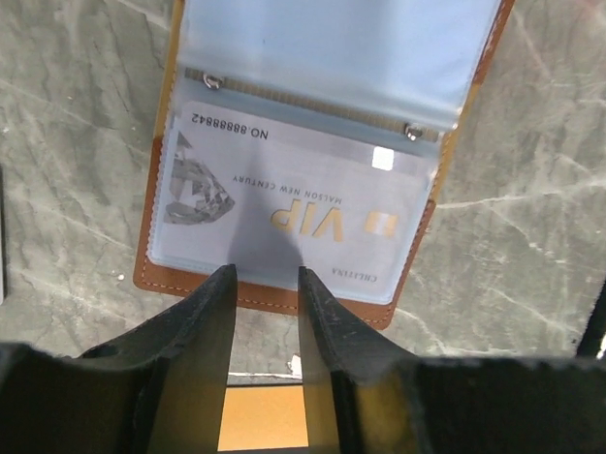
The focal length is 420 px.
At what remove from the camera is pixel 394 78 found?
0.138 metres

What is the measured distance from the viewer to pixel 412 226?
0.512 ft

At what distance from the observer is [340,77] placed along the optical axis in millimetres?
135

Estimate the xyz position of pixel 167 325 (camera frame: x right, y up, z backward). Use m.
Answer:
(-0.029, -0.021, -0.089)

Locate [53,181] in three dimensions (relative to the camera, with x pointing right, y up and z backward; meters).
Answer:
(-0.088, 0.016, -0.142)

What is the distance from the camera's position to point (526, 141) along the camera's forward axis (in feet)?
0.532

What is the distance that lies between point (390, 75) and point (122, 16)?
0.287ft

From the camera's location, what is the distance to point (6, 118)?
13.4 centimetres

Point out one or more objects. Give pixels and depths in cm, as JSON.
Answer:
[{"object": "tan leather card holder", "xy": [262, 300], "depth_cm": 16.1}, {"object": "silver-grey VIP card", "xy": [291, 200], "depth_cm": 14.6}]

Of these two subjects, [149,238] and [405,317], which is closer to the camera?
[149,238]

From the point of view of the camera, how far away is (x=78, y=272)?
0.506 feet

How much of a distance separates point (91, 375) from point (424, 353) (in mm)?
171

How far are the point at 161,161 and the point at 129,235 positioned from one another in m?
0.034

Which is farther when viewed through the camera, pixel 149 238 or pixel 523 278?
pixel 523 278

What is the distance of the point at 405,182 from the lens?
0.150 m

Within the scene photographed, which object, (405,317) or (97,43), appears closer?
(97,43)

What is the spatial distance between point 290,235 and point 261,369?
0.066 metres

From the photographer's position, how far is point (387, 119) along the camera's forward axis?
142mm
